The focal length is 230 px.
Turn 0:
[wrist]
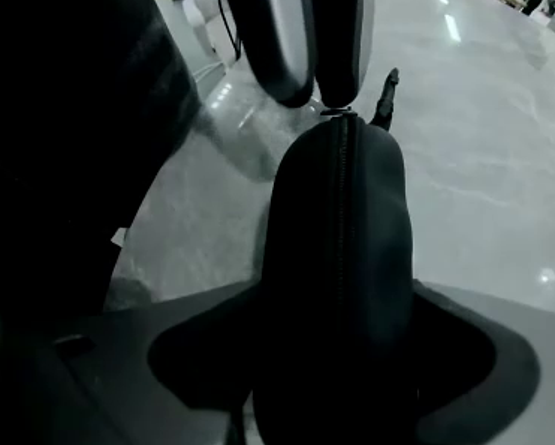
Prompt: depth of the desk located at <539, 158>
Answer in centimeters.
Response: I'd say 11.3 centimetres.

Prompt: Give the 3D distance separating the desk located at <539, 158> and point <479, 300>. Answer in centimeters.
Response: Roughly 15.7 centimetres in a straight line.

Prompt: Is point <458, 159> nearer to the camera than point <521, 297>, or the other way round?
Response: Point <521, 297> is nearer the lens.

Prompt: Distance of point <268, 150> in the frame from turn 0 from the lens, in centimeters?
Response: 15.6 centimetres, roughly.

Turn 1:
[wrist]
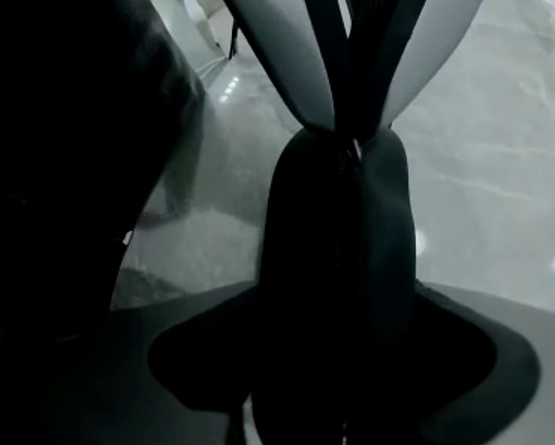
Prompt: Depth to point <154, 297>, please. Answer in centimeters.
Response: Looks like 14.4 centimetres.

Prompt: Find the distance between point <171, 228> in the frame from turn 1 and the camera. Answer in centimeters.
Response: Roughly 15.3 centimetres from the viewpoint.

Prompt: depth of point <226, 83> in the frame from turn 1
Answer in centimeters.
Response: It's about 18.2 centimetres away.

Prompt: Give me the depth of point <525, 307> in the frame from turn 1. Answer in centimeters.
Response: 8.7 centimetres from the camera.

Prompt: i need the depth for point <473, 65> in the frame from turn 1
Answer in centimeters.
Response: 13.2 centimetres or so.

